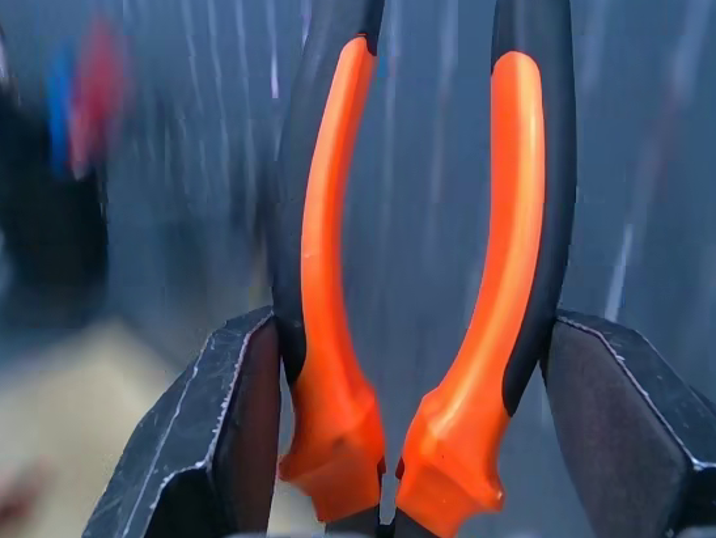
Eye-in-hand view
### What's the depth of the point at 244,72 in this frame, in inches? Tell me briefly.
In this image, the depth of the point at 244,72 is roughly 10.2in.

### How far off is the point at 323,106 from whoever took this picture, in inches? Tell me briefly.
Seen from the camera, the point at 323,106 lies at a depth of 3.5in.

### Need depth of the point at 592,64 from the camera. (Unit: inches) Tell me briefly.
The depth of the point at 592,64 is 5.8in.

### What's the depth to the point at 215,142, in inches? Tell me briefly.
Measured from the camera, the point at 215,142 is 11.7in away.

